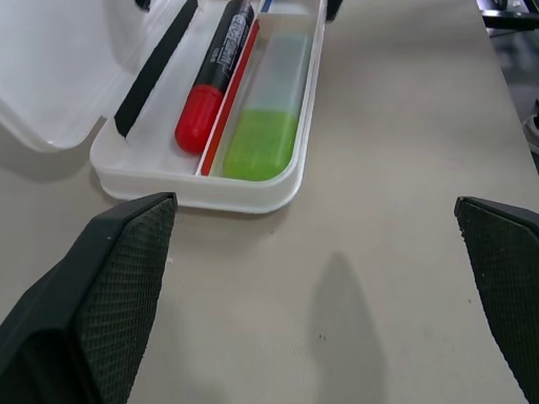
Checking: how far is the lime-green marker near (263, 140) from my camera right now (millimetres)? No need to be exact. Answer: 163
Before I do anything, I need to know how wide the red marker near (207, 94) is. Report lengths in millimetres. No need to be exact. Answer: 15
